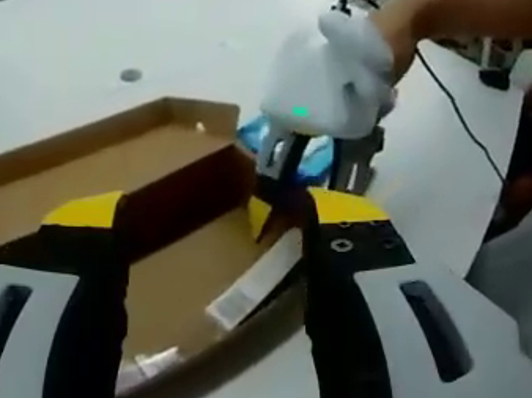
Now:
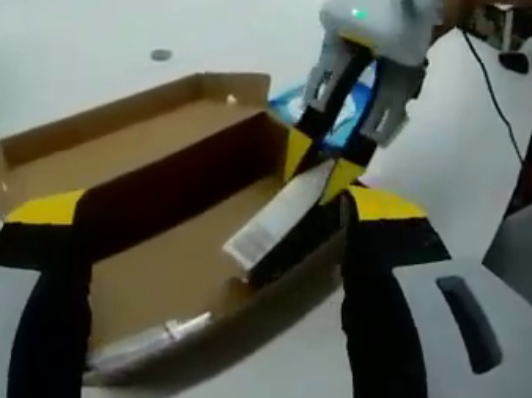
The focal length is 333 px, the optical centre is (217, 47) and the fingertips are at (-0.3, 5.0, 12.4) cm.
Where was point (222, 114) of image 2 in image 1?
[192, 142]
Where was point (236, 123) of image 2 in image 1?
[206, 155]
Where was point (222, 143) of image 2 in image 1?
[189, 177]
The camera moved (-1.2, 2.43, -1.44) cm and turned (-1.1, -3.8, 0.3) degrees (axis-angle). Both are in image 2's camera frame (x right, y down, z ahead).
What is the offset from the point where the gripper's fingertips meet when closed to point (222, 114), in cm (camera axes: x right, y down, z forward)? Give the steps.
Match in image 1: (192, 142)
Lens distortion: too large to triangulate
Estimated depth ≈ 38.5 cm
Right of the camera = (x - centre x) × depth / focal length = (222 - 217) × 38.5 / 333 = 0.6 cm
Down from the camera = (y - centre y) × depth / focal length = (114 - 47) × 38.5 / 333 = 7.7 cm
From the fingertips = (right, down, depth) - fingertips = (0.6, 7.7, 38.5) - (-0.3, 5.0, 12.4) = (0.9, 2.7, 26.1) cm
Between the fingers? no
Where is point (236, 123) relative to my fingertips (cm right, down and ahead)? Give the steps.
Match in image 1: (206, 155)
Lens distortion: too large to triangulate
Estimated depth ≈ 33.7 cm
Right of the camera = (x - centre x) × depth / focal length = (236 - 217) × 33.7 / 333 = 1.9 cm
Down from the camera = (y - centre y) × depth / focal length = (123 - 47) × 33.7 / 333 = 7.7 cm
From the fingertips = (right, down, depth) - fingertips = (1.9, 7.7, 33.7) - (-0.3, 5.0, 12.4) = (2.2, 2.7, 21.3) cm
Between the fingers? no
